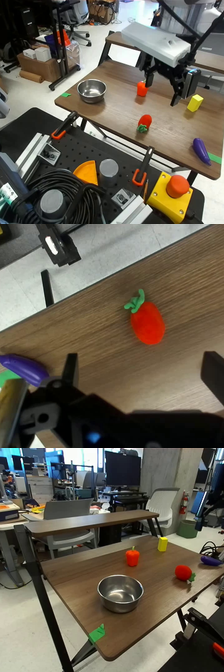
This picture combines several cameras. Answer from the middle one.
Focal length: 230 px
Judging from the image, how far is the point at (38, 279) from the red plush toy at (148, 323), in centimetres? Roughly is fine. about 84 cm
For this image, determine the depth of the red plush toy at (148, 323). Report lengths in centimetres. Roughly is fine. about 29 cm
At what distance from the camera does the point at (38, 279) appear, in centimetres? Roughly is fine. about 100 cm
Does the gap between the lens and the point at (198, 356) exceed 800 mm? no
